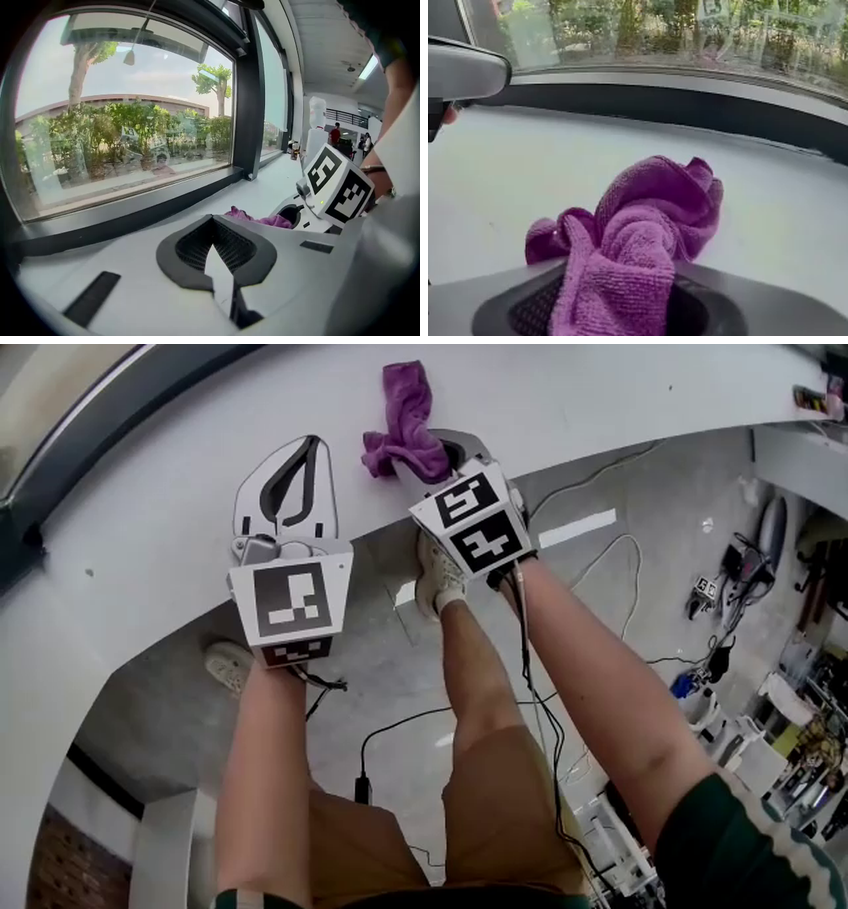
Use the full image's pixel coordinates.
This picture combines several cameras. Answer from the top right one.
- nearer to lens (the surface at (473, 255) / the surface at (643, 145)): surface at (473, 255)
- nearer to lens (the surface at (752, 196) / the surface at (494, 34)): surface at (752, 196)
- nearer to lens (the surface at (696, 217) / the surface at (513, 220)): surface at (696, 217)
- the surface at (494, 34) ↔ the surface at (643, 145) distance (millimeters): 507
